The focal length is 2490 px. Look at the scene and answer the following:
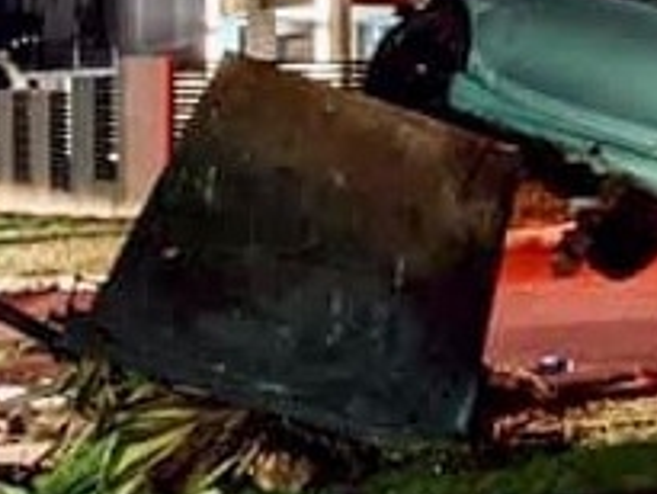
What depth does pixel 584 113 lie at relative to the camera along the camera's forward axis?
32.6ft

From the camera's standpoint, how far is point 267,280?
28.2 feet

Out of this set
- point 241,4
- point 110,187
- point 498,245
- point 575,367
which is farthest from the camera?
point 241,4

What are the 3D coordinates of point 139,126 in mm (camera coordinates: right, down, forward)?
(-1970, -1250, 26048)

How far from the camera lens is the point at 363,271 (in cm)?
858

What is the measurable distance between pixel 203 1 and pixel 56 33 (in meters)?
7.88

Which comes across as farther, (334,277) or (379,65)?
(379,65)

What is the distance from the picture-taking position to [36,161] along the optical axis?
28.0 meters

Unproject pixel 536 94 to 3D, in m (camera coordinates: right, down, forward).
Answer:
(0.84, -0.61, 10.05)

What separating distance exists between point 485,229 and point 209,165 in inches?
38.7

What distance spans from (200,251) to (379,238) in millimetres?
624

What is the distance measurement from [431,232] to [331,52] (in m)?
22.5

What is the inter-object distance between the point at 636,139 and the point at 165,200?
2.11m

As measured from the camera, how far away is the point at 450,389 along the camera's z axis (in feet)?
28.1

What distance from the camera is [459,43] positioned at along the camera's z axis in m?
10.3

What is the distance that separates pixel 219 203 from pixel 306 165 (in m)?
0.33

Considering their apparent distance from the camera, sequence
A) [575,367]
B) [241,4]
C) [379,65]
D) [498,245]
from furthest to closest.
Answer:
[241,4], [575,367], [379,65], [498,245]

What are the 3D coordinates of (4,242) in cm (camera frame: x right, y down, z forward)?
(-293, -4, 2259)

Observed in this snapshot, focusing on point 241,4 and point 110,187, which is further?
point 241,4

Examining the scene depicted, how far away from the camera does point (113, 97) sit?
2637 centimetres

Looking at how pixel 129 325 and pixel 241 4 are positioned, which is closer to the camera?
pixel 129 325

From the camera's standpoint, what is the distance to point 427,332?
336 inches

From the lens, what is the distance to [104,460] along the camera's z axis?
908 centimetres
